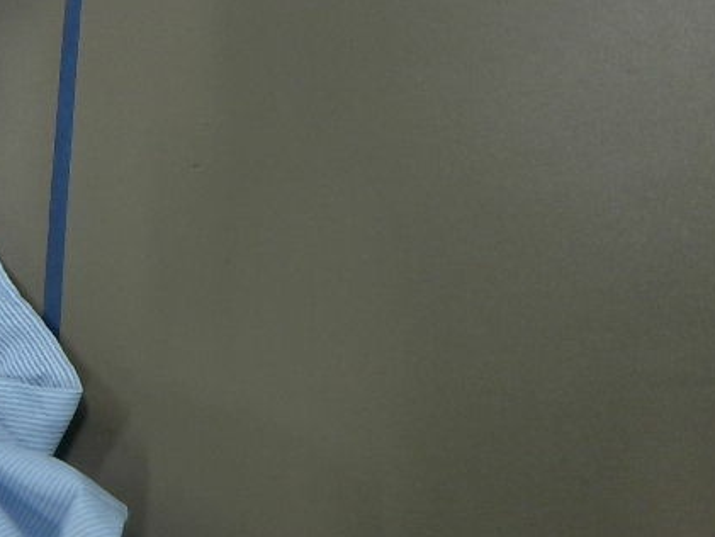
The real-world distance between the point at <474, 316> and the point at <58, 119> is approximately 23.4 cm.
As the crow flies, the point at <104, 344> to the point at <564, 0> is 25.7 cm.
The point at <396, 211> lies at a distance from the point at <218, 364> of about 10.3 cm.
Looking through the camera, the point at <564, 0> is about 34.2 cm away.
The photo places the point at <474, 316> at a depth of 32.2 cm.
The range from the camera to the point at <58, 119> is 39.6 cm.
